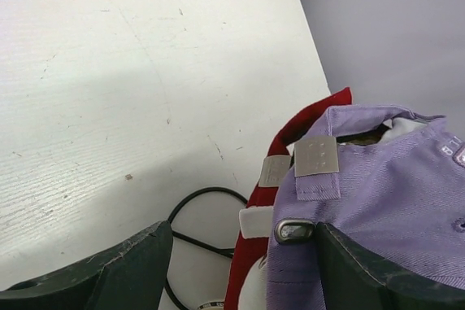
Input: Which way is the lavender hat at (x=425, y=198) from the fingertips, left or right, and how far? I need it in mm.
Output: 84 to the right
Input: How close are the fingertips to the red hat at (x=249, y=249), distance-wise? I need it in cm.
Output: 2.8
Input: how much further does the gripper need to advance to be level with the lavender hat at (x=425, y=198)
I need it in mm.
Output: 10
